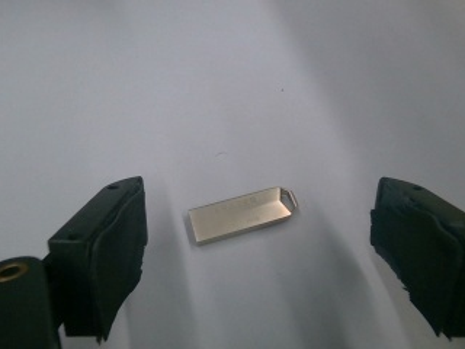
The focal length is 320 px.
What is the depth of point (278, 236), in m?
0.112
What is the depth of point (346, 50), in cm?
16.5
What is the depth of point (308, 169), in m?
0.127
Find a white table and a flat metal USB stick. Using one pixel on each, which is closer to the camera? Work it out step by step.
White table: at (143, 87), depth ~ 14.2 cm
Flat metal USB stick: at (241, 214), depth ~ 11.4 cm
Comparison: 11.4 < 14.2
Closer: flat metal USB stick
